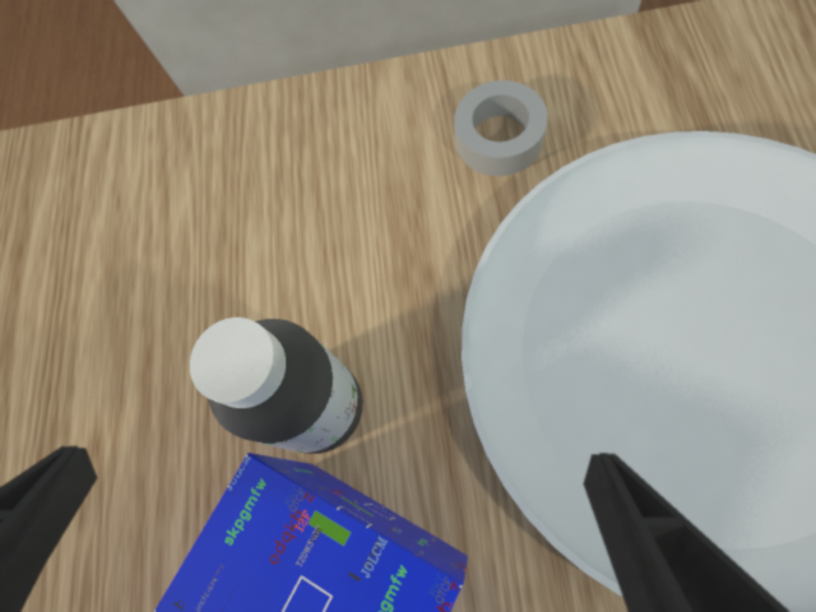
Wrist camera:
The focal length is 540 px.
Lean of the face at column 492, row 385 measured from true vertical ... 59°
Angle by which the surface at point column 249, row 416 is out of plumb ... 29°
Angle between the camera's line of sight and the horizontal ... 70°
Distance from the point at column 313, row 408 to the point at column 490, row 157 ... 17 cm
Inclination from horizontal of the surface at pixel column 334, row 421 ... 90°
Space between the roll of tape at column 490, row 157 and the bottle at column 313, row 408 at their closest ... 14 cm
